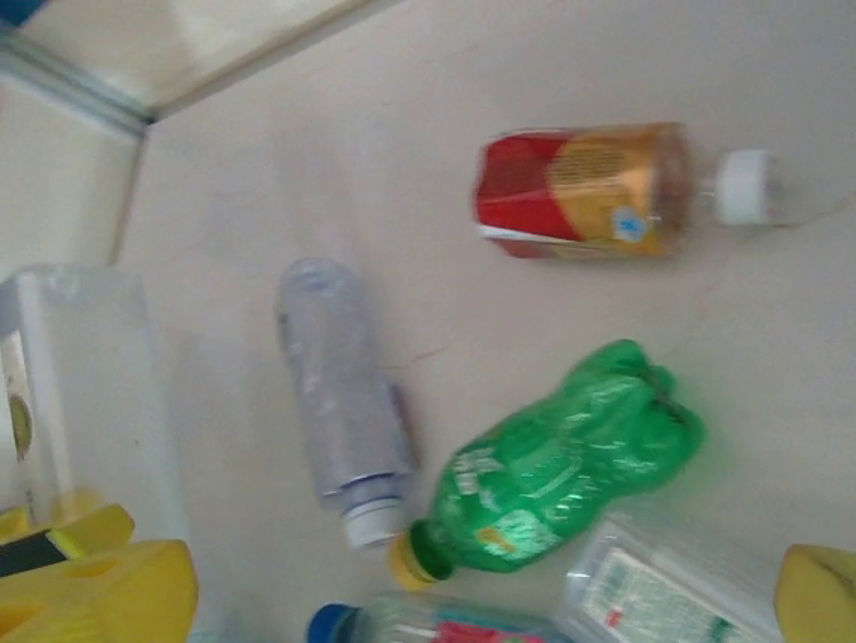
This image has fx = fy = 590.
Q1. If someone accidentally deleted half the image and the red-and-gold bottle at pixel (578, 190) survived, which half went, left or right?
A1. Left.

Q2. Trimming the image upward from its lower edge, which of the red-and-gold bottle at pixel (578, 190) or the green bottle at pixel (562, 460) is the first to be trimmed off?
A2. The green bottle.

